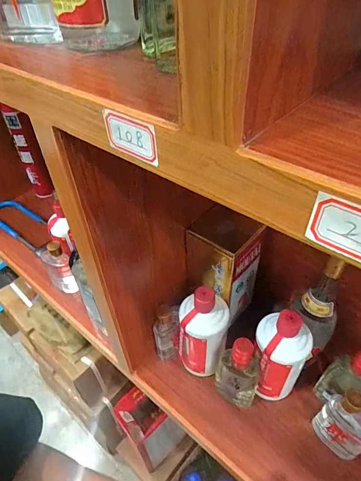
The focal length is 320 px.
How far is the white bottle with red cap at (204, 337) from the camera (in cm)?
50.2
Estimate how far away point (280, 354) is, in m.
0.442
